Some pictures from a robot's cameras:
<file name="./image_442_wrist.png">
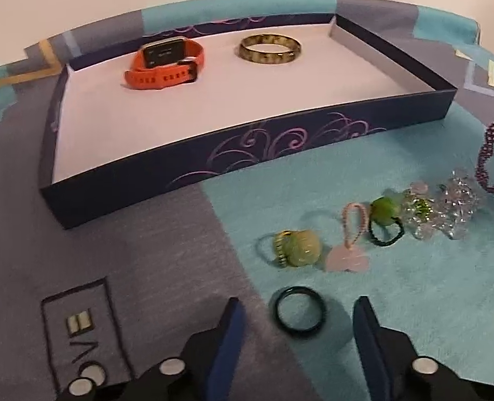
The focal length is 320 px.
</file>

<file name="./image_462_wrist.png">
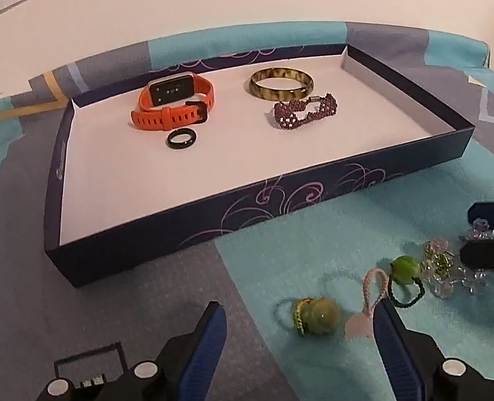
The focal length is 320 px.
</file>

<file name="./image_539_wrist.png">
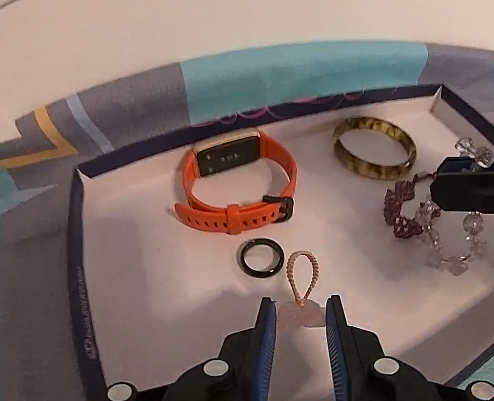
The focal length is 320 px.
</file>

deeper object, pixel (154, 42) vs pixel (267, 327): pixel (154, 42)
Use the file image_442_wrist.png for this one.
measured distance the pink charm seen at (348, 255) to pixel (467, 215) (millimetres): 87
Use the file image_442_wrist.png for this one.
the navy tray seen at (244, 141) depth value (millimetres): 168
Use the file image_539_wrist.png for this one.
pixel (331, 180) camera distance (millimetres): 194
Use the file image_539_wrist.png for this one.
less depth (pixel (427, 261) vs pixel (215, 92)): pixel (427, 261)
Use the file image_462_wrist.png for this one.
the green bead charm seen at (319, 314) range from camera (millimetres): 127
